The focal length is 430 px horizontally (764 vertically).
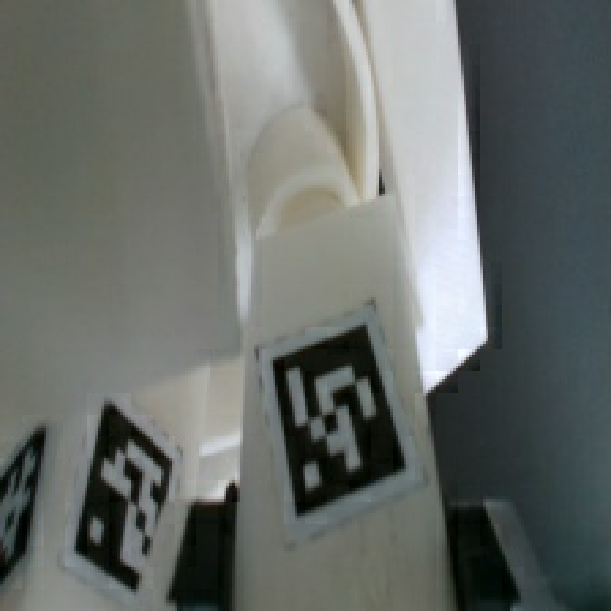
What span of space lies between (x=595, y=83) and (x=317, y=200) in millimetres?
118

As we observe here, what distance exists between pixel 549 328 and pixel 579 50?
8.1cm

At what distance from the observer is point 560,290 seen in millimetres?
197

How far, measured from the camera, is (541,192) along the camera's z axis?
17.2cm

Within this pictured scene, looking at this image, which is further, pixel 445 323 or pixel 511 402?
pixel 511 402

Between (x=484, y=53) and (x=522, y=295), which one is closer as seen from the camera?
(x=484, y=53)

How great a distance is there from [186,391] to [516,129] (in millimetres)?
127

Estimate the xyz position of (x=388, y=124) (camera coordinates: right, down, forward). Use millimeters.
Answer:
(21, -26, 113)

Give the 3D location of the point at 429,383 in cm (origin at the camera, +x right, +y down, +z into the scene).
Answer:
(4.3, 1.7, 15.6)

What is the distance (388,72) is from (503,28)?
59mm

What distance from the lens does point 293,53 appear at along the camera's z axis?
0.404ft

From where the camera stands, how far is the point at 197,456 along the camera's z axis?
0.12 meters

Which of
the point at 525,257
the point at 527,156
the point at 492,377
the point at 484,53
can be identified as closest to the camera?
the point at 484,53

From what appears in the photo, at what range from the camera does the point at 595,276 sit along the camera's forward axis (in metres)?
0.20

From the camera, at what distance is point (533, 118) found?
158 millimetres

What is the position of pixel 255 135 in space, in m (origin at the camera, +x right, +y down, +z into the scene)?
(-0.017, -0.028, 0.130)

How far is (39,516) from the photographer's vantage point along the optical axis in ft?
0.27

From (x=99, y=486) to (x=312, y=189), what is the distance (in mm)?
61

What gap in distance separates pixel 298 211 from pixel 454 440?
0.15m

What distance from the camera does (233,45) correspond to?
4.69 inches

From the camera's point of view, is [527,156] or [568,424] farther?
[568,424]

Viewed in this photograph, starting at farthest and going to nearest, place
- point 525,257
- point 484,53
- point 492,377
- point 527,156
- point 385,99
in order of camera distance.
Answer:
point 492,377 → point 525,257 → point 527,156 → point 484,53 → point 385,99

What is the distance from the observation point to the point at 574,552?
30.7 centimetres
